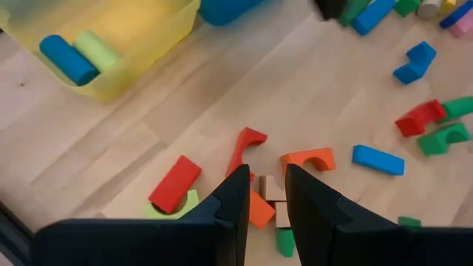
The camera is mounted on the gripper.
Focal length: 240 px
- the long blue rectangular block near (x=368, y=157) width, estimated (inches): 1.1
- physical length of the long blue rectangular block near (x=368, y=157) (inches): 3.0
- the long blue rectangular block near (x=368, y=157) distance to camera (inches): 13.2
